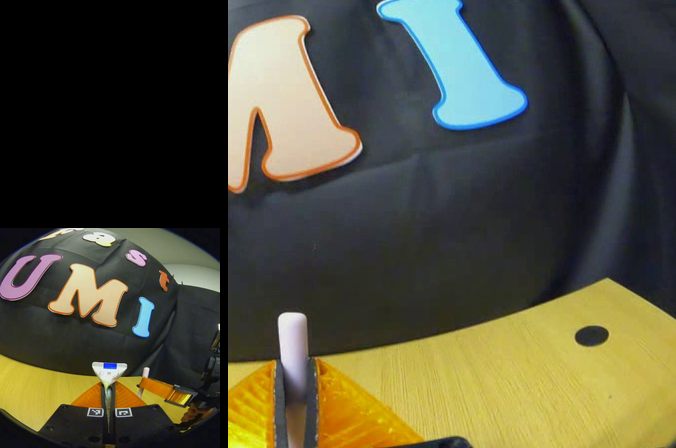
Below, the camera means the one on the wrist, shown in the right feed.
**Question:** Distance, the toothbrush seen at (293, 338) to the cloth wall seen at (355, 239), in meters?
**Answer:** 0.339

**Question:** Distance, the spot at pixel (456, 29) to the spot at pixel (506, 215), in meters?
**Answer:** 0.347

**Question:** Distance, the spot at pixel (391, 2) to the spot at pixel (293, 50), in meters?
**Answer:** 0.202

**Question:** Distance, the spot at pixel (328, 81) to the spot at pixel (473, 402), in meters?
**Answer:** 0.522

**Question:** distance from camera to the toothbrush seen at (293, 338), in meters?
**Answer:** 0.118

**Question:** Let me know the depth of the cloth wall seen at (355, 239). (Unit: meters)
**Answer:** 0.447

